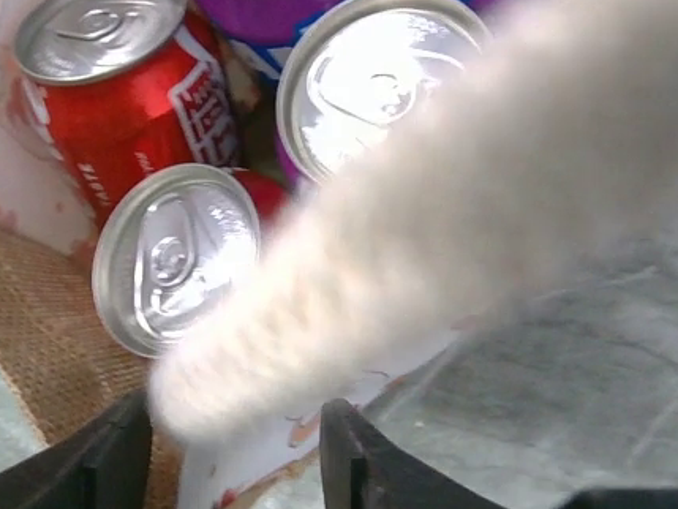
**Question:** Relative to the TCP, is the can tops off to the right?
A) Yes B) No
**Answer:** B

**Question:** side-to-side offset of the purple can at column 375, row 79 from fingertips
A) 3.1 cm to the left B) 3.1 cm to the right
**Answer:** B

**Question:** How far forward until the jaws are level with the can tops?
A) 7.7 cm B) 1.8 cm C) 3.7 cm D) 16.1 cm
**Answer:** C

**Question:** Where does the red can at column 114, row 56 sit laterally compared with the fingertips?
A) 3.8 cm to the right B) 3.8 cm to the left
**Answer:** B

